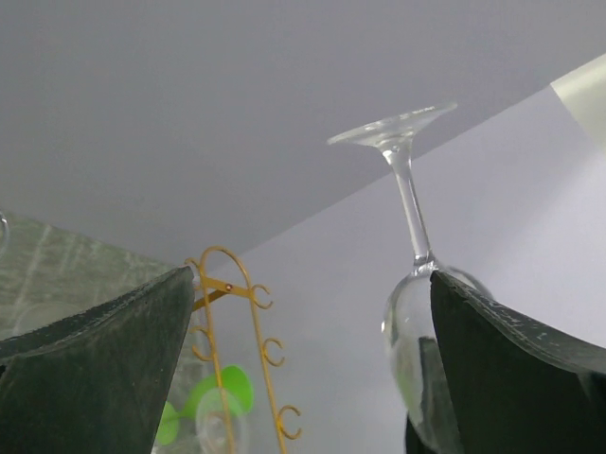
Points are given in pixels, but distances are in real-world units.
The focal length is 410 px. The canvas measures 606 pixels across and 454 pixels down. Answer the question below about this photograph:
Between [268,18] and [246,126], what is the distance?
0.18 metres

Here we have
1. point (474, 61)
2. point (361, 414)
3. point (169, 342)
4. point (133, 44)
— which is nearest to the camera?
point (169, 342)

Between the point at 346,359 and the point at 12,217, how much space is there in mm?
618

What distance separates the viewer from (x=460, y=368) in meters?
0.11

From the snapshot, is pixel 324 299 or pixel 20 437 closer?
pixel 20 437

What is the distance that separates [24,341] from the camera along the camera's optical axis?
85 mm

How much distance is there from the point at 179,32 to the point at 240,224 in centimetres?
44.6

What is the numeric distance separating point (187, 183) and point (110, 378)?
67.2cm

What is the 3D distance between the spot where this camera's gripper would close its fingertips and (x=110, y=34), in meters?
0.48

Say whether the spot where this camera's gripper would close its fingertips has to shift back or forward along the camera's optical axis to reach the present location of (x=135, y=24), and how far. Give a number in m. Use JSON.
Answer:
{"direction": "forward", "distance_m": 0.341}

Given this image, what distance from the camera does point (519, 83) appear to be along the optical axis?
2.420 feet

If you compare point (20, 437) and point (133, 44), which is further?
point (133, 44)

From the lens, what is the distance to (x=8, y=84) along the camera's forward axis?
510 mm

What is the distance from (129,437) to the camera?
104mm

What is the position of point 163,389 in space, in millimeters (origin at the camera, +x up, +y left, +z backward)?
(-49, 42, -126)

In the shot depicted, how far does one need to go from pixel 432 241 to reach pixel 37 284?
679 millimetres

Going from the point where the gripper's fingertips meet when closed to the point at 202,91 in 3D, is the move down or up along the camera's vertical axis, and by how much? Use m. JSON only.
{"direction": "up", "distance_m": 0.212}

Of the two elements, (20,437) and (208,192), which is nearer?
(20,437)

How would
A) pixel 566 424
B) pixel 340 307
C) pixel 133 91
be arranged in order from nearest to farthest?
1. pixel 566 424
2. pixel 133 91
3. pixel 340 307

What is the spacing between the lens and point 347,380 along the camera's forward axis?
30.21 inches

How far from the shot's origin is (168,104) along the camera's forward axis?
595 millimetres

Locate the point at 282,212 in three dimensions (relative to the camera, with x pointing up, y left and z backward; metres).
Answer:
(0.032, 0.042, -0.896)

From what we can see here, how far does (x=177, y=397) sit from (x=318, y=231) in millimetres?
435

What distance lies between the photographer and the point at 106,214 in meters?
0.75

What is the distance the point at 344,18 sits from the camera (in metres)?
0.54

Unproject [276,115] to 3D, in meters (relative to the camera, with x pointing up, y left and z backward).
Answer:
(0.178, 0.042, -0.660)

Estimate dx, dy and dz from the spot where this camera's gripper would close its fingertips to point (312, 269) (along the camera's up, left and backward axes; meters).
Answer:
(-0.073, -0.020, -0.736)
